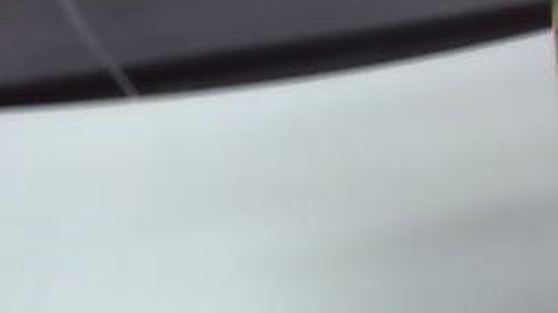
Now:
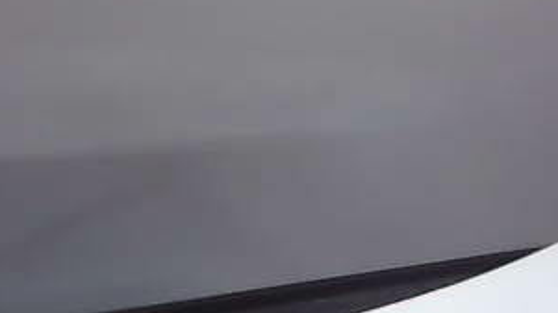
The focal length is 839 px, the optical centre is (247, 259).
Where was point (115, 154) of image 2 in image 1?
out of view
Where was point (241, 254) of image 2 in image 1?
out of view
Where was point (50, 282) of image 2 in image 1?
[240, 5]
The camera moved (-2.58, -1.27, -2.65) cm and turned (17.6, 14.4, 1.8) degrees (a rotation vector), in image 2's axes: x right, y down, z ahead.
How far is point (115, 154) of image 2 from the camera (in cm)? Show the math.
Same point in image 1: out of view, so can't triangulate
Depth ≈ 87.1 cm
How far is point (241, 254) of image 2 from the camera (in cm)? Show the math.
Same point in image 1: out of view, so can't triangulate
Depth ≈ 117.7 cm
